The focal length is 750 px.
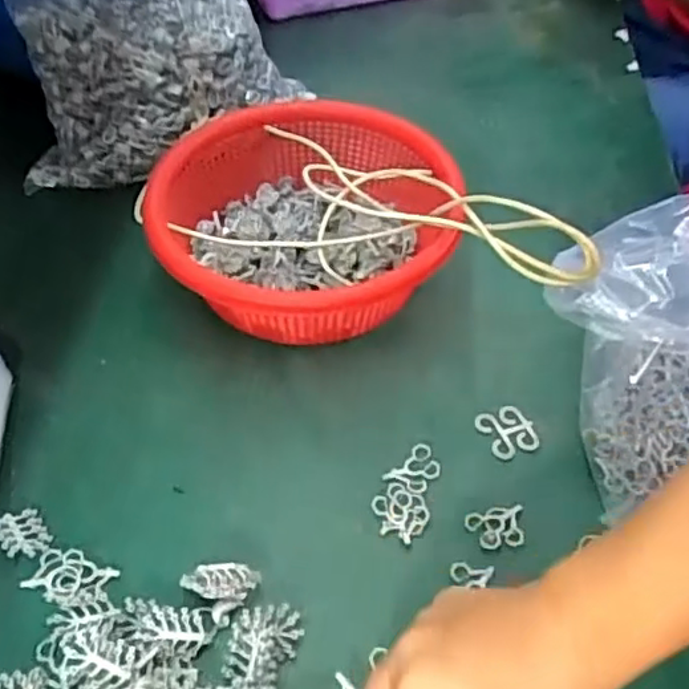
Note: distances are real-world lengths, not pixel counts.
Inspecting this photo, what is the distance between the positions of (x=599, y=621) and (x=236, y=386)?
0.29m

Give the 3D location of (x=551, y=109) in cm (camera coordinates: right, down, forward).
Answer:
(20.0, -22.8, 72.4)

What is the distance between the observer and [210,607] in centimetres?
42.6

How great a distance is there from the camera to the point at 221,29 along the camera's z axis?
617 mm

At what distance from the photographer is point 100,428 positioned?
0.51m

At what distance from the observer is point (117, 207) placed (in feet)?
2.15

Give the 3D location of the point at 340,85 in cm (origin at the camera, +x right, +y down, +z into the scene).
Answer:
(-0.4, -26.4, 75.5)

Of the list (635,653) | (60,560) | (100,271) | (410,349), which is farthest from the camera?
(100,271)

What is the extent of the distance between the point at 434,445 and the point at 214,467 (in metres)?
0.14

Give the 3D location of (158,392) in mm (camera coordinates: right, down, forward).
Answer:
(-131, 33, 528)

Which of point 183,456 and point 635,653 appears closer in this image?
point 635,653

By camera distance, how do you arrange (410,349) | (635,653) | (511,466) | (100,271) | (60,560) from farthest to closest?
1. (100,271)
2. (410,349)
3. (511,466)
4. (60,560)
5. (635,653)

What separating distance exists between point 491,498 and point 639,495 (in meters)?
0.09

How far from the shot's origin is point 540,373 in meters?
0.54

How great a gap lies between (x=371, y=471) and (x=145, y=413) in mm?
161

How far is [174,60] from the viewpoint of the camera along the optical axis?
601 mm

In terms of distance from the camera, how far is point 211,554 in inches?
17.87

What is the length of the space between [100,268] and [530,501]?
386 mm

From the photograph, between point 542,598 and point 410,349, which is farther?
point 410,349

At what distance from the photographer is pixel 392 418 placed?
51.4 centimetres

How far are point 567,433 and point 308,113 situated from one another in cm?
32.0

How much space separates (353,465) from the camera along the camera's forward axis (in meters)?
0.49

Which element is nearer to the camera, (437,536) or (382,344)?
(437,536)
